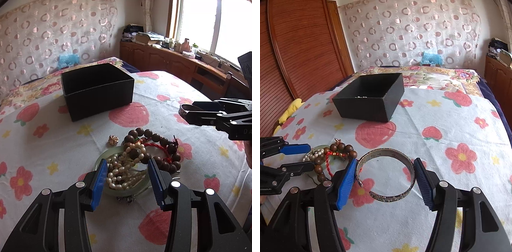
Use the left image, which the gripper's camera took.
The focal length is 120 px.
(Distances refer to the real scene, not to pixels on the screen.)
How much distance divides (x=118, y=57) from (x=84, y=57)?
68.6cm

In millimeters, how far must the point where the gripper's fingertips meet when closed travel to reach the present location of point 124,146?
20

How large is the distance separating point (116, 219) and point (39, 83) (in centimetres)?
134.4

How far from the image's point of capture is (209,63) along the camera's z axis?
3.563ft

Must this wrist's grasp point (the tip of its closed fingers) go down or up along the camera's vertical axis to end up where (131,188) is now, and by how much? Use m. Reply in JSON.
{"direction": "down", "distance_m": 0.023}

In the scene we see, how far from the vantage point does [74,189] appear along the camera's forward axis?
0.220 ft

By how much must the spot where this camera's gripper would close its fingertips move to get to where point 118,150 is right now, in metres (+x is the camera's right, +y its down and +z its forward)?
(-0.011, -0.011, 0.016)

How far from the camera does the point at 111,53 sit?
75.61 inches

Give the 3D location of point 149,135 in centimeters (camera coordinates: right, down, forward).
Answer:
(3.6, 1.4, 17.7)

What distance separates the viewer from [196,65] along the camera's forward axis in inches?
38.83

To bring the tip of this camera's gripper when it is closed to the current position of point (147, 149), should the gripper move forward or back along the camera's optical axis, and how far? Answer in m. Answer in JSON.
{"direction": "forward", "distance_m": 0.043}

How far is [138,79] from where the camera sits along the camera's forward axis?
342 mm

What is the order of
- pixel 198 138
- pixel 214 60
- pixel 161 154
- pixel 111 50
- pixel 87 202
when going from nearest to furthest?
pixel 87 202
pixel 161 154
pixel 198 138
pixel 214 60
pixel 111 50

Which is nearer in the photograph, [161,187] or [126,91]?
[161,187]

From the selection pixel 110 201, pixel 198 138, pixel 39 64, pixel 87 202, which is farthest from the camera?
pixel 39 64

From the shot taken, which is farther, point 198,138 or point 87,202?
point 198,138

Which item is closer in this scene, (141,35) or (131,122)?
(131,122)

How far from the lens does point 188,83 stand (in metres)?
1.167

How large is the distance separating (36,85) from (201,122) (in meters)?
1.344

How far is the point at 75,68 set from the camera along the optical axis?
1.140 metres

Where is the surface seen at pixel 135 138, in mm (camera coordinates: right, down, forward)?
(14, 17, 166)

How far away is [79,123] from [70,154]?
6.3 cm

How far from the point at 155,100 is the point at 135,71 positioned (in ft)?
3.281

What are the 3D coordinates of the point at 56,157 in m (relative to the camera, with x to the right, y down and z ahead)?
(-0.104, 0.045, 0.151)

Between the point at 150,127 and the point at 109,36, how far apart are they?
2.175m

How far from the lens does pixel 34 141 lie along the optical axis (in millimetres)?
166

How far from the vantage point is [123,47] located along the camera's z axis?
1.850 m
